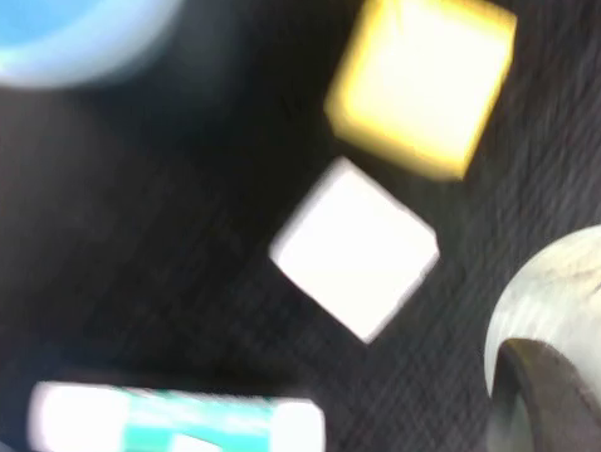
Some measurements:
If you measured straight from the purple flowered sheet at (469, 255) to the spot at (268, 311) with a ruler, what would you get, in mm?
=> I don't see the purple flowered sheet anywhere in the frame.
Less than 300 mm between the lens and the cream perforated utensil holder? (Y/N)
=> I'd need a view that shows the cream perforated utensil holder, and this one doesn't.
Along the viewing direction, how far away is the white block, in mm?
=> 222 mm
